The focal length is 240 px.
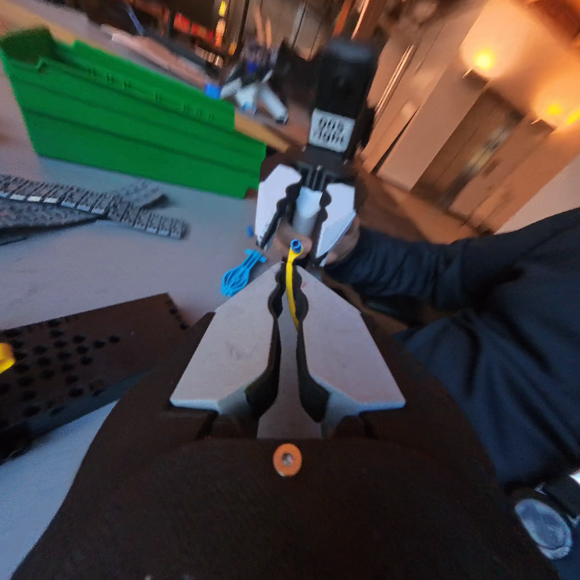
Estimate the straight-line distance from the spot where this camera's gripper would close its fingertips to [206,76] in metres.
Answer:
0.947

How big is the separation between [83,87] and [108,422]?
367 millimetres

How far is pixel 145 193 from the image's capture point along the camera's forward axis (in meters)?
0.302

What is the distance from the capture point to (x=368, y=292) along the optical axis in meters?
0.394

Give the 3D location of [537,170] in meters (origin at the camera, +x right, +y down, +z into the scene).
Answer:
(4.004, -1.940, 3.941)

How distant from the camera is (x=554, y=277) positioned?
230mm

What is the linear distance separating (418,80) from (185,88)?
6.112 m

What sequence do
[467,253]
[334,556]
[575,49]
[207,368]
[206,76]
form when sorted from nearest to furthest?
[334,556], [207,368], [467,253], [206,76], [575,49]

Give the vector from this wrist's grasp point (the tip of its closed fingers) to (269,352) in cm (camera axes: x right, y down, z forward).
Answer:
(-0.6, 3.5, -7.3)

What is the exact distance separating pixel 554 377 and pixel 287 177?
0.883ft

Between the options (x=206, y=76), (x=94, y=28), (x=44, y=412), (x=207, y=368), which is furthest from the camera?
(x=206, y=76)

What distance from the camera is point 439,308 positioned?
0.377 metres

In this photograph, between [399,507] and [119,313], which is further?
[119,313]

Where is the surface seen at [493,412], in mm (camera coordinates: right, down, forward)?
(160, 96, 191)

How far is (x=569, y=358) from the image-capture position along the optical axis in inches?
7.67

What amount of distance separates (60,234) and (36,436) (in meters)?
0.181

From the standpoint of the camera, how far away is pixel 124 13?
0.772 m

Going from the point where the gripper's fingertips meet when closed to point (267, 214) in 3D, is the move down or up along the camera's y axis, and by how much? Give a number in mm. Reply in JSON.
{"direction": "up", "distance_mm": 36}

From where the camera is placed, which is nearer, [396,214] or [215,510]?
[215,510]

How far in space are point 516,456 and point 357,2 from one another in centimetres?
703.9

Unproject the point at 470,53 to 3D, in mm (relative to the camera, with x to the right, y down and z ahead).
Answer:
(2875, -3769, 3875)

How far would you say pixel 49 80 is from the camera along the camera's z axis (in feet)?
0.819

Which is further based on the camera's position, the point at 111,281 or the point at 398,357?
the point at 111,281

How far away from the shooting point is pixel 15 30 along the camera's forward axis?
270mm

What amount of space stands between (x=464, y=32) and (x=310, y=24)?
282.4cm

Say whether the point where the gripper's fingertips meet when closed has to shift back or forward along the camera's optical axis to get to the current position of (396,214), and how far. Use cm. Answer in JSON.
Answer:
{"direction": "forward", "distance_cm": 379.1}

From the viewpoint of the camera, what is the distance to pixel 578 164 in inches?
83.40
